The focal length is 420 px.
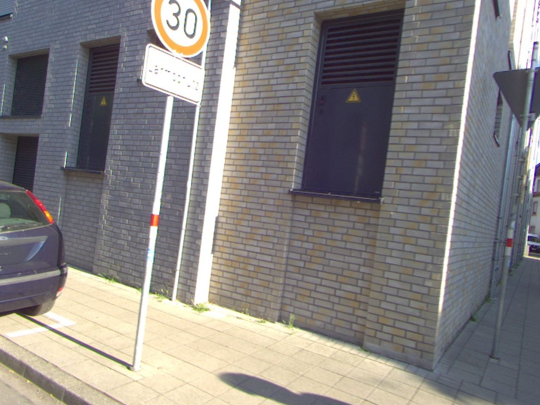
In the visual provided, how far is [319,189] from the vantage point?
543 centimetres

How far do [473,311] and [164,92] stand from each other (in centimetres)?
614

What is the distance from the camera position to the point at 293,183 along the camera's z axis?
5438 millimetres

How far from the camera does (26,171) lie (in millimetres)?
8917

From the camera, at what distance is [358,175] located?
5181 millimetres

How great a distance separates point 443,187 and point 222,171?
291 cm

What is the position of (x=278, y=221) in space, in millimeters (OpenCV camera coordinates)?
(102, 235, 5464)

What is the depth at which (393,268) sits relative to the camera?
184 inches

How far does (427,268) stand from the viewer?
451 centimetres

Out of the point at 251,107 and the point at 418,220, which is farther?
the point at 251,107

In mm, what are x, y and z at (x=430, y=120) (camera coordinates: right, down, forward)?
(1730, -854, 4644)

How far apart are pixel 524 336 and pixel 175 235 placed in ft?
17.9

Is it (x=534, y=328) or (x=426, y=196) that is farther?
(x=534, y=328)

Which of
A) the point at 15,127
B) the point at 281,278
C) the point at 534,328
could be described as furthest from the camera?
the point at 15,127

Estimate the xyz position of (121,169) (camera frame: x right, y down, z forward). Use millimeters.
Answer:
(-2387, -508, 6646)

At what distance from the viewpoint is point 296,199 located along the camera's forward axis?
5.45 meters

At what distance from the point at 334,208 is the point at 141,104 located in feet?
11.5

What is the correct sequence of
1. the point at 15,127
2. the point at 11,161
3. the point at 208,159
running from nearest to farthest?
the point at 208,159 → the point at 15,127 → the point at 11,161

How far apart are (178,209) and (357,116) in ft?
8.97

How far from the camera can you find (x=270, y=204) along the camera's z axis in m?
5.55

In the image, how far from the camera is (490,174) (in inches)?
290

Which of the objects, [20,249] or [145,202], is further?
[145,202]

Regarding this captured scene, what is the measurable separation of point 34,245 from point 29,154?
605 centimetres
